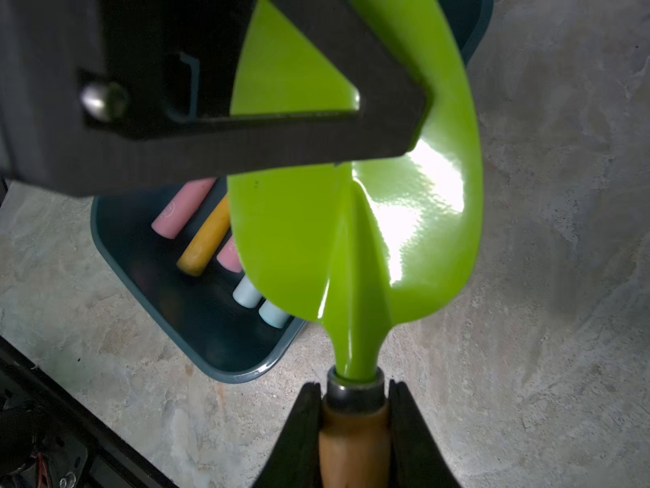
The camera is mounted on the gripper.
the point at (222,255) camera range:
26.1cm.
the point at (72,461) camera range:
31.9cm.
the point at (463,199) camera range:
6.4cm.
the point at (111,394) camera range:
33.0cm.
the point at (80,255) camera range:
38.7cm.
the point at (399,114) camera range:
5.9cm.
